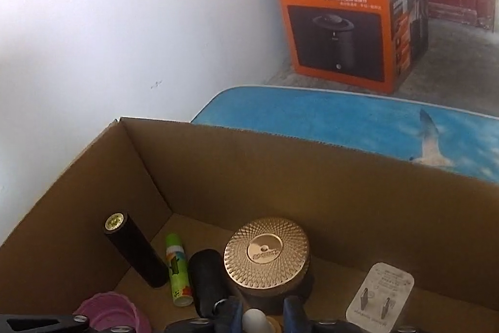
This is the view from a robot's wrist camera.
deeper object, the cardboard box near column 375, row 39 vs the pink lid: the cardboard box
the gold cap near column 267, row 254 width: 5.5cm
